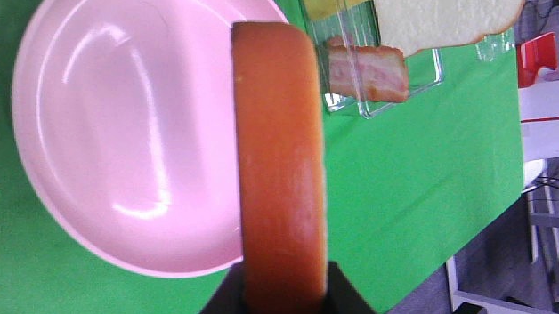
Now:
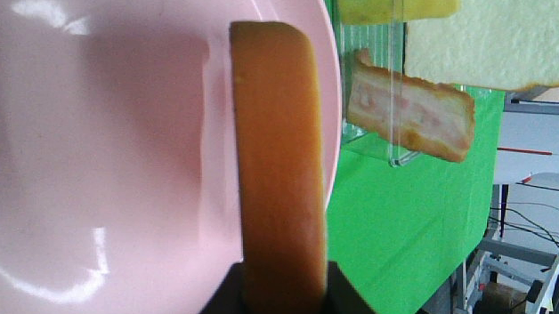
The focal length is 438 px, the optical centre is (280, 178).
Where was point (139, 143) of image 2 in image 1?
[167, 118]
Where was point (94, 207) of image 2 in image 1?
[145, 158]
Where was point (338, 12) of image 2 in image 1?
[306, 12]
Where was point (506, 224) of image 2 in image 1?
out of view
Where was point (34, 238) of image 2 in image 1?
[112, 176]
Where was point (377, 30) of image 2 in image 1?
[335, 19]
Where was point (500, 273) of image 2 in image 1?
out of view
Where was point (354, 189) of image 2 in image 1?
[352, 147]
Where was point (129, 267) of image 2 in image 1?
[173, 198]
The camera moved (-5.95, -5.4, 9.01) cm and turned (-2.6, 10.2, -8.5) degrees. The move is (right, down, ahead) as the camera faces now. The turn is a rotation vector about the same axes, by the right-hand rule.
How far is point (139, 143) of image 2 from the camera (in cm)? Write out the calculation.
Match in image 1: (167, 118)
Lens distortion: small
With the camera's turn undone = (167, 118) rotated by (2.6, -10.2, 8.5) degrees = (91, 70)
Parallax in y = 70 - 143 = -73 px
Pixels from centre = 70 - 178 = -108 px
Depth = (focal length × move down - pixels from centre × move ahead) / parallax = (438 × (-5.4) - (-108) × 9.01) / (-73) = (-2365.2 - (-973.08)) / (-73) = -1392.12 / (-73) = 19.1 cm
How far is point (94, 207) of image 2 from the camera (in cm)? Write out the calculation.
Match in image 1: (145, 158)
Lens distortion: small
With the camera's turn undone = (145, 158) rotated by (2.6, -10.2, 8.5) degrees = (60, 108)
Parallax in y = 108 - 207 = -99 px
Pixels from centre = 108 - 178 = -70 px
Depth = (focal length × move down - pixels from centre × move ahead) / parallax = (438 × (-5.4) - (-70) × 9.01) / (-99) = (-2365.2 - (-630.7)) / (-99) = -1734.5 / (-99) = 17.5 cm
